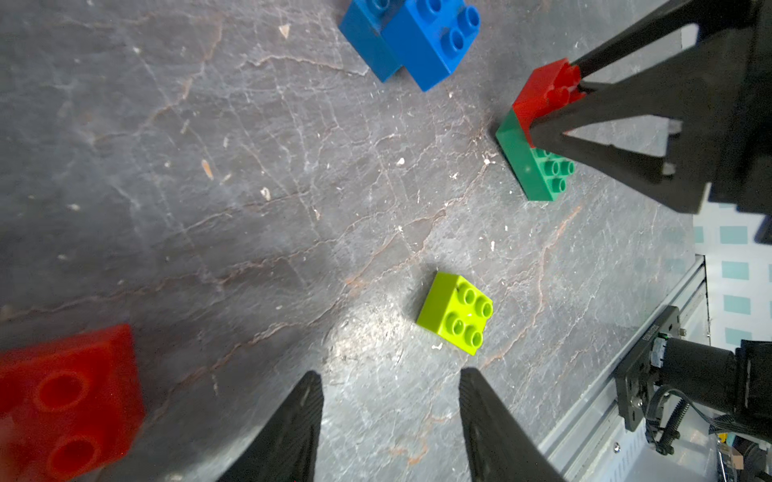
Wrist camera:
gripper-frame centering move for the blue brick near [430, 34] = 17 mm right, then 107 mm up
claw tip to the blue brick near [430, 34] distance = 130 mm
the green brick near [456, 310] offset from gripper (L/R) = 36 mm right
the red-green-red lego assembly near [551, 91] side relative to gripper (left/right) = Right
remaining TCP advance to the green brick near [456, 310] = 49 mm
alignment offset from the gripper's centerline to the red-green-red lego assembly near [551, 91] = 92 mm right, then 87 mm up
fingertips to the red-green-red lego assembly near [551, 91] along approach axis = 107 mm
